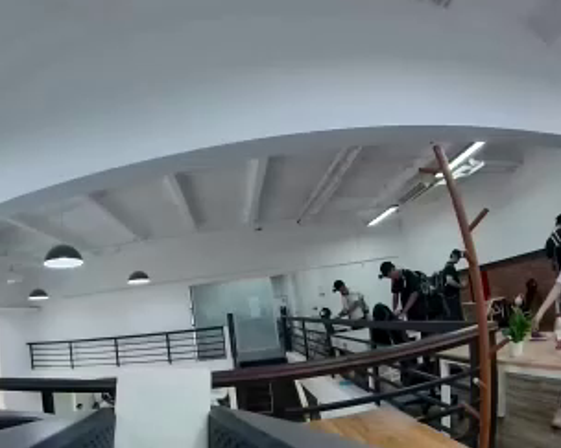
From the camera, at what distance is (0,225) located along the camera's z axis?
3173mm

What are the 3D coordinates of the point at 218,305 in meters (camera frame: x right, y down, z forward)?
(-1.306, 1.801, 5.986)

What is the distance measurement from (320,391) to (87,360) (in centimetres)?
516.1

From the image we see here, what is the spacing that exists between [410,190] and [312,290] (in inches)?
113.10

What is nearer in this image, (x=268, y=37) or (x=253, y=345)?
(x=268, y=37)

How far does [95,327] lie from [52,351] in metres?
1.367

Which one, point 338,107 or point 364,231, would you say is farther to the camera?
point 364,231

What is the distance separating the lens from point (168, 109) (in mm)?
1477

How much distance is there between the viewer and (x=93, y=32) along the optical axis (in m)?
1.569

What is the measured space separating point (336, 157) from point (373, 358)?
152.64 inches

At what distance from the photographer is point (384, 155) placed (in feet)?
15.854

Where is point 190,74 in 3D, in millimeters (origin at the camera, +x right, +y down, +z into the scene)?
(-468, -915, 1576)

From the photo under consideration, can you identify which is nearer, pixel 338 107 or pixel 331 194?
pixel 338 107

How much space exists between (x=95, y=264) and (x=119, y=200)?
7.687 feet

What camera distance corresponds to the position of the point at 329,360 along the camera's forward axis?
1305mm

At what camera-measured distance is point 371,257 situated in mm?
6731

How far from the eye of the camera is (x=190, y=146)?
55.88 inches

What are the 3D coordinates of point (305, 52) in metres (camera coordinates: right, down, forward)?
(0.215, -1.069, 1.764)

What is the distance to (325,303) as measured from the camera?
648.0 cm

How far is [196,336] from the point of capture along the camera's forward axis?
5501 mm

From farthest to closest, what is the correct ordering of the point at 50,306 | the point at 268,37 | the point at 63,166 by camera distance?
the point at 50,306 > the point at 268,37 > the point at 63,166

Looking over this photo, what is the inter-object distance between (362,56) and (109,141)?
166.1 cm

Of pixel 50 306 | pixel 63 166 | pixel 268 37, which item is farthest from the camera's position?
pixel 50 306
